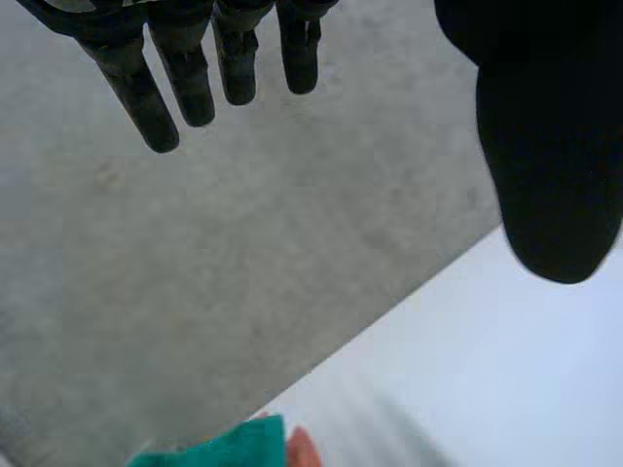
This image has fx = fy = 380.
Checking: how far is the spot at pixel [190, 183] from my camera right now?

55.0 cm

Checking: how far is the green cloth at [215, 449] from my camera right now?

35.6 cm

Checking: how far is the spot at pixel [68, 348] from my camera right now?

52.6 cm

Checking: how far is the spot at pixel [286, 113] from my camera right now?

57.6 cm

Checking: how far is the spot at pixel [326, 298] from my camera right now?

60.3 cm

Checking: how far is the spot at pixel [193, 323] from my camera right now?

56.0 cm

